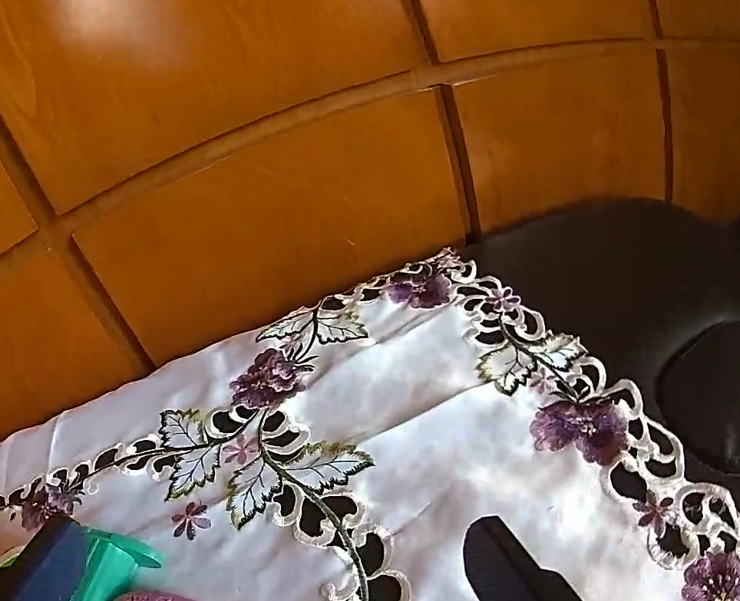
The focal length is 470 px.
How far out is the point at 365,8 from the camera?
1.248 feet

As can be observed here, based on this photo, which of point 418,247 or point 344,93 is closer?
point 344,93

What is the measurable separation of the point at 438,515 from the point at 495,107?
0.407 m

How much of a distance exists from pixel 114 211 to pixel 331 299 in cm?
21.4

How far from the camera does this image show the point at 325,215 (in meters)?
0.455

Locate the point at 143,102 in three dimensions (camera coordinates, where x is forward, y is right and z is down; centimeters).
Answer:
(34.5, -18.1, -17.8)

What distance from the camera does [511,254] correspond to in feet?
1.396

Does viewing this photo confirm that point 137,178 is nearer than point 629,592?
No

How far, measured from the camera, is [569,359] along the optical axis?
1.003ft

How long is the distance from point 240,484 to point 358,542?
91 millimetres

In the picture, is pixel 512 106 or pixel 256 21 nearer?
pixel 256 21

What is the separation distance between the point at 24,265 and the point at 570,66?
0.621 m

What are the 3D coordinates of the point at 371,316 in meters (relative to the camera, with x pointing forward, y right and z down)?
(0.389, 0.002, 0.013)

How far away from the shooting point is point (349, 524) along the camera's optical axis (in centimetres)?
24.0

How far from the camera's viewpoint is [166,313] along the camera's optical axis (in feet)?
1.432

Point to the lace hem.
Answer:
(661,451)

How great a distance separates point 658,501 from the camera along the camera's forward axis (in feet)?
0.674

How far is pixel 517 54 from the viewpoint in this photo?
0.449 meters
